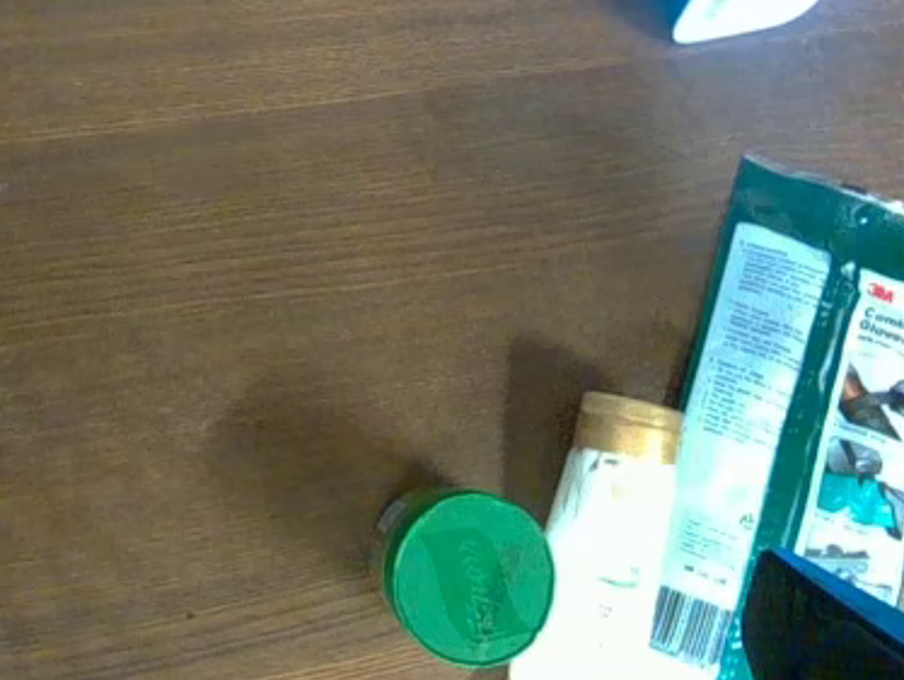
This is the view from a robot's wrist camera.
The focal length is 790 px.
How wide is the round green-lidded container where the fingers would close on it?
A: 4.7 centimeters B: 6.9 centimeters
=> B: 6.9 centimeters
